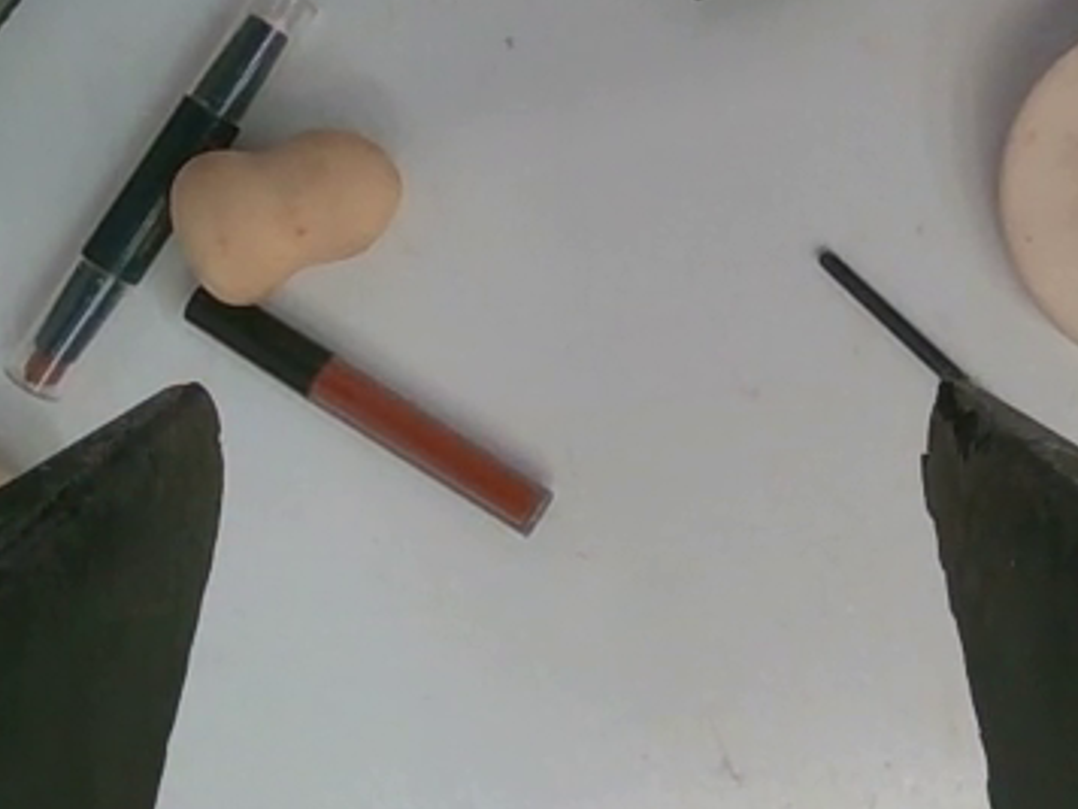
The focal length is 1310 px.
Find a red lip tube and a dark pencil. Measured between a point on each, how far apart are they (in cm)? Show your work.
Red lip tube: at (401, 413), depth ≈ 32.5 cm
Dark pencil: at (158, 180), depth ≈ 33.0 cm
Offset in the image plane ≈ 8.6 cm
Depth offset = 33.0 - 32.5 = 0.5 cm
Straight-line distance = √(offset in the image plane² + depth offset²) = √(8.6² + 0.5²) = 8.6 cm
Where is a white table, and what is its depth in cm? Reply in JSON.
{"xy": [567, 737], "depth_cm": 32.6}
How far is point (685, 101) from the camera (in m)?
0.333
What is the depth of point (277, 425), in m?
0.336
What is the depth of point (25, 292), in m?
0.343
